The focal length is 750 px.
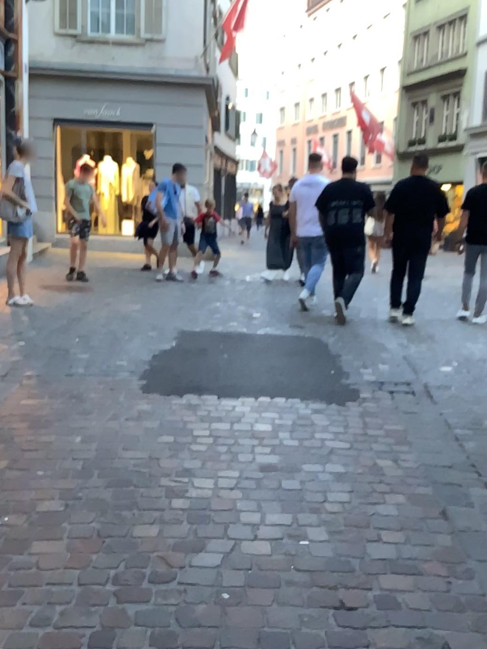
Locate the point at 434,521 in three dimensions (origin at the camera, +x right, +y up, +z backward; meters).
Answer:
(0.76, -0.78, -2.93)

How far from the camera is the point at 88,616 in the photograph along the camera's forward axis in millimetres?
2190

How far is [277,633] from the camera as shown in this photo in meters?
2.12

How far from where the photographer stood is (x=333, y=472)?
3406mm

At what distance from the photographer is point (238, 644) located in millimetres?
2061

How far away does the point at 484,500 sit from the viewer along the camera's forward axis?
3158 millimetres

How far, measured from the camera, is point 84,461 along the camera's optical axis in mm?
3437

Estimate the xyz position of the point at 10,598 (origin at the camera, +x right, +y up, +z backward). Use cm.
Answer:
(-70, -83, -229)

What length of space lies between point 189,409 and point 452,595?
218cm

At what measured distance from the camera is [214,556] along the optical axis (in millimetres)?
2562

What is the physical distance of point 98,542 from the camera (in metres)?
2.65

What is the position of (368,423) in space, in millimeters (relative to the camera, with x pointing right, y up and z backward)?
(699, -556, -4168)

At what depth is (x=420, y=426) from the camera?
4.14 metres
